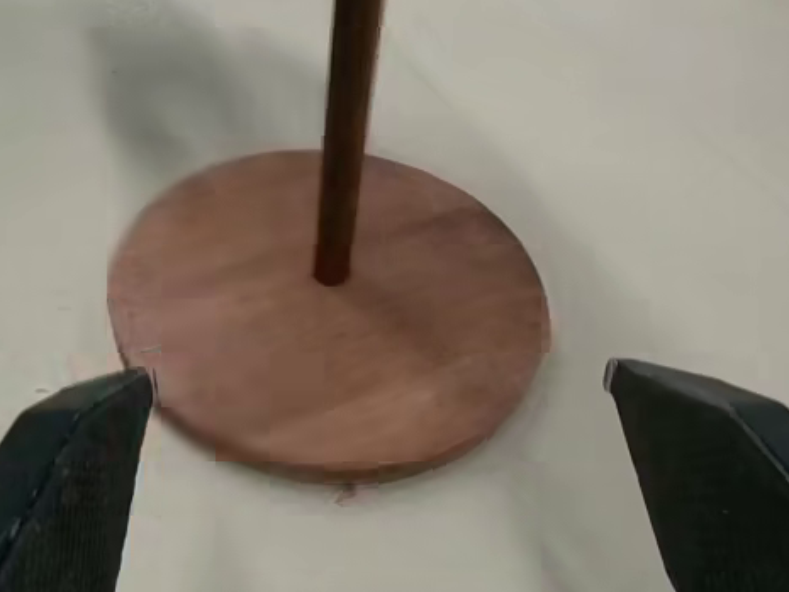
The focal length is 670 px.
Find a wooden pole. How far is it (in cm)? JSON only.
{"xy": [355, 21], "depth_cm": 14.7}
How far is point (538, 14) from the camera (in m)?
0.40
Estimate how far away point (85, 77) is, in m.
0.30
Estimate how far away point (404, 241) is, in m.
0.23
